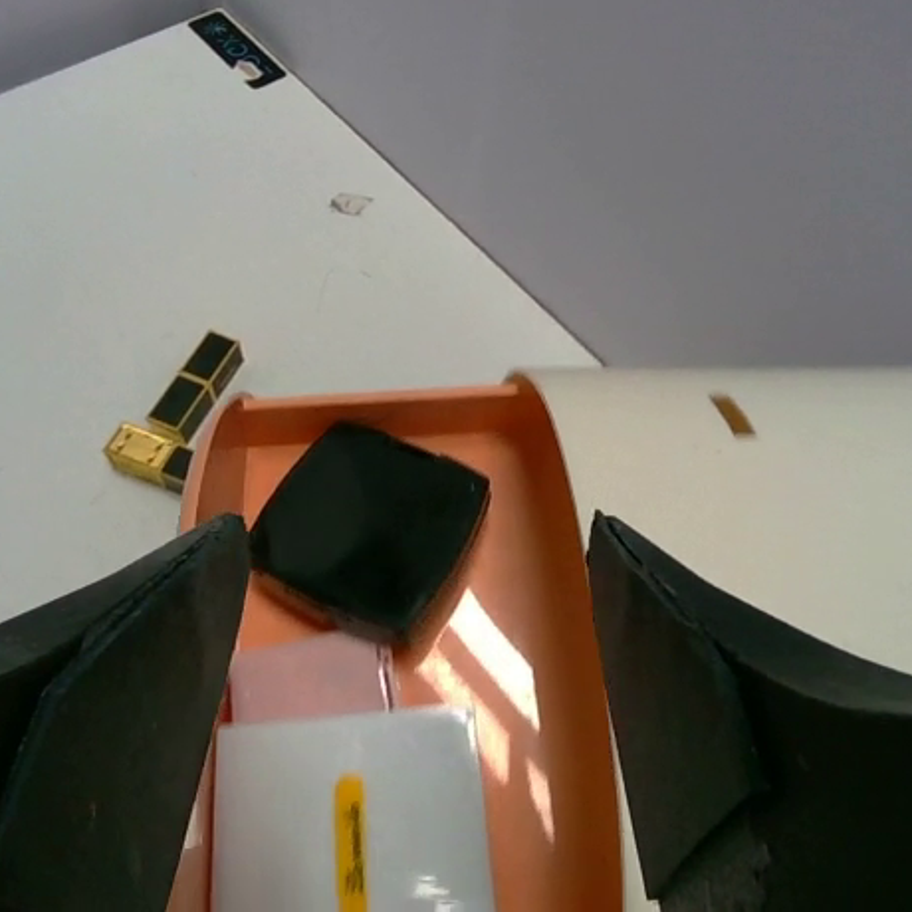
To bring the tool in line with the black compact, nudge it left.
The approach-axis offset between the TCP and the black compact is 2.3 inches.
